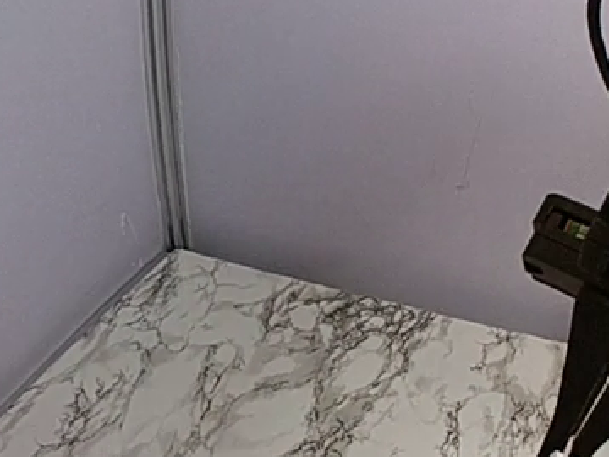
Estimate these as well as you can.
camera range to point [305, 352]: 0.708 m
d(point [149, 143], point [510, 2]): 0.548 m
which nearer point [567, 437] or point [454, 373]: Point [567, 437]
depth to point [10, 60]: 0.573 m
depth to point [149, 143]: 0.847 m
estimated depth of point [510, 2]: 0.594 m
